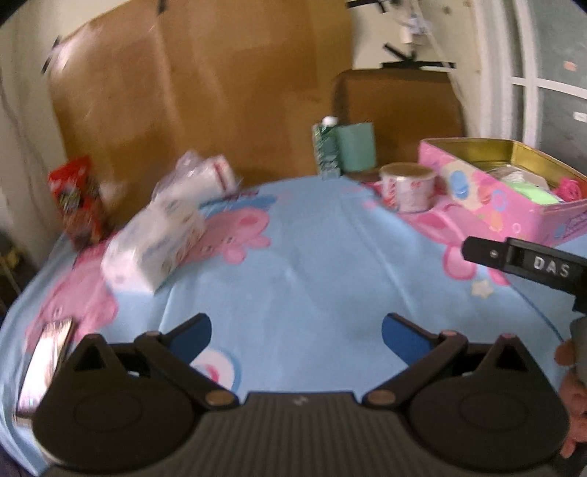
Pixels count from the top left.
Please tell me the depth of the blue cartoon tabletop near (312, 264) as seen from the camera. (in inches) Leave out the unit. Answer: 11.8
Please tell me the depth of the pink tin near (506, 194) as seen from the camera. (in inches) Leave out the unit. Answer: 10.3
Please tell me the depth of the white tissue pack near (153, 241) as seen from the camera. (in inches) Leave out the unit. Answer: 11.4
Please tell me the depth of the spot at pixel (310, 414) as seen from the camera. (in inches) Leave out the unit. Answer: 2.1
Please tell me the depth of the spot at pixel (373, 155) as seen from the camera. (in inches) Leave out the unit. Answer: 21.6
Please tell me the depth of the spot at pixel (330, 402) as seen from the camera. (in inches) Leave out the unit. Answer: 2.2
